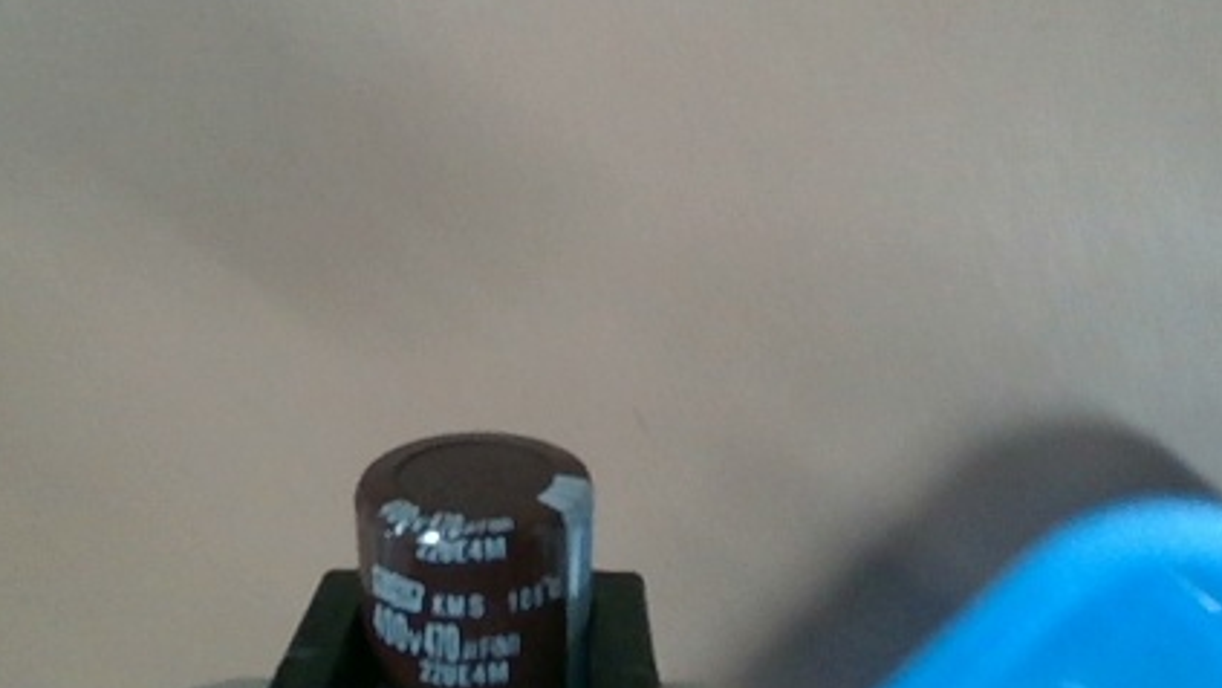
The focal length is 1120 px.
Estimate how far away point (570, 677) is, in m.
0.14
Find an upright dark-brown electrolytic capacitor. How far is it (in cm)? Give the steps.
Position in the image: (472, 559)
Edges: (374, 648), (587, 648)
Span in pixels = 587 - 374 = 213 px
True span ~ 2.6 cm
Distance = focal length * true span / span in pixels = 1120 * 2.6 / 213 = 13.7 cm
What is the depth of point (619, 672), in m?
0.13
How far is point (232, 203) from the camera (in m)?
0.28
